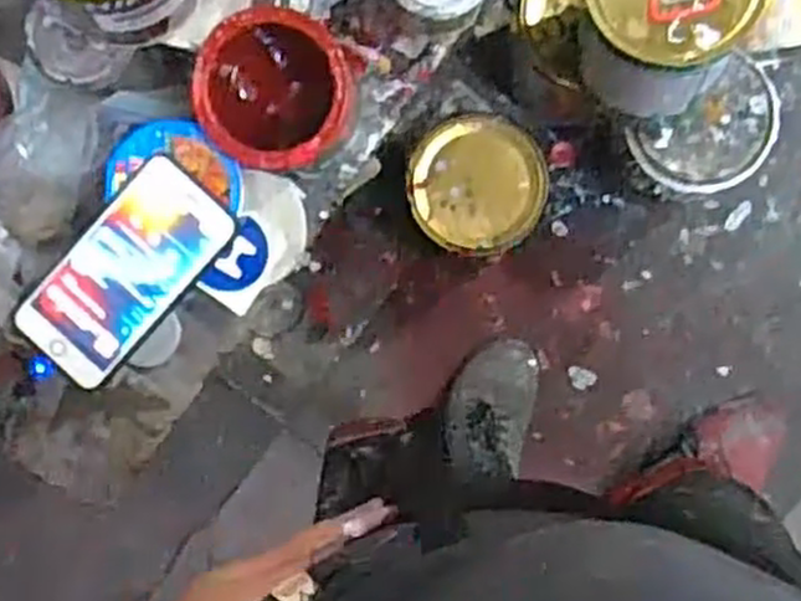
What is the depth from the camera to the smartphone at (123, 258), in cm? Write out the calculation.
Edges: (201, 186), (49, 360)
Real size across the line of sight ≈ 15.8 cm
Apparent size = sqrt((201 - 49)^2 + (360 - 186)^2) = 231 px
Focal length ≈ 960 px
Depth = focal length * real size / apparent size = 960 * 15.8 / 231 = 65.7 cm
